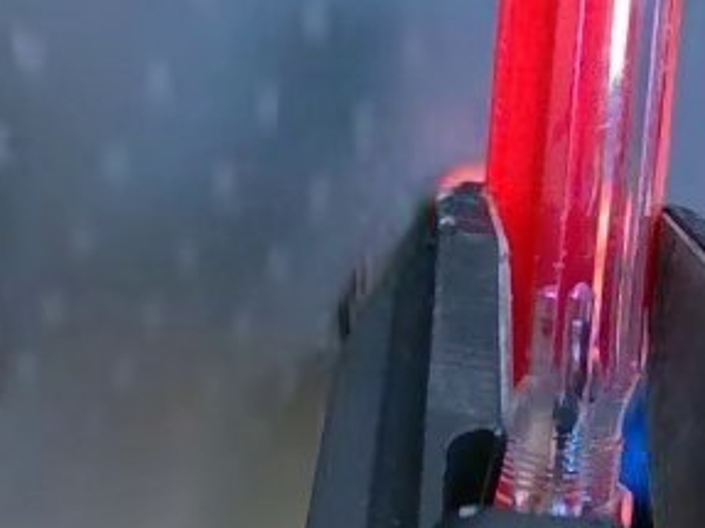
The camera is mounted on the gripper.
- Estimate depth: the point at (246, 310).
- about 25.6 cm
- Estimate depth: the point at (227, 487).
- about 31.0 cm
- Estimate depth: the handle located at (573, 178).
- about 11.7 cm
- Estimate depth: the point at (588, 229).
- about 11.7 cm
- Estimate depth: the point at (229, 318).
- about 25.6 cm
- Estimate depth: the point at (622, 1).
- about 11.4 cm
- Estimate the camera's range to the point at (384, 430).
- about 8.6 cm
